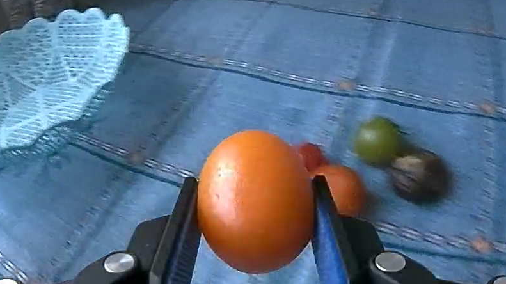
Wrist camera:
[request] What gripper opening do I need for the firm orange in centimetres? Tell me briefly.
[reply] The width of the firm orange is 3.2cm.
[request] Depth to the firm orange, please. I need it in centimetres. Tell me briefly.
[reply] The firm orange is at a depth of 10.0cm.
